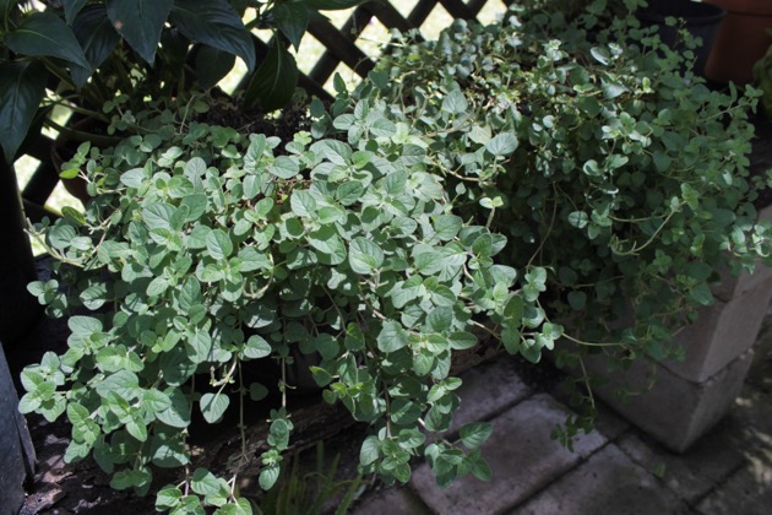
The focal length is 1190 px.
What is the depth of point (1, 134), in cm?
134.3
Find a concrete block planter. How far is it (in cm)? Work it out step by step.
Location: (674, 399)
Edges: (598, 396), (735, 397)
Span in pixels = √((735 − 598)² + (397 − 396)²) = 137 px
Real span ≈ 21.6 cm
Depth = focal length × real span ÷ span in pixels = 1190 × 21.6 ÷ 137 = 187.6 cm
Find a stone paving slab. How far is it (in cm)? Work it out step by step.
Location: (689, 464)
Edges: (619, 446), (740, 466)
Span in pixels = √((740 − 619)² + (466 − 446)²) = 123 px
Real span ≈ 19.3 cm
Depth = focal length × real span ÷ span in pixels = 1190 × 19.3 ÷ 123 = 186.7 cm
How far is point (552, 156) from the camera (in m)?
1.484
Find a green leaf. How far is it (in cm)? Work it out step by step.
Location: (45, 38)
Edges: (6, 33), (82, 50)
Span in pixels = √((82 − 6)² + (50 − 33)²) = 78 px
Real span ≈ 8.6 cm
Depth = focal length × real span ÷ span in pixels = 1190 × 8.6 ÷ 78 = 131.2 cm
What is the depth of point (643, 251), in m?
1.512
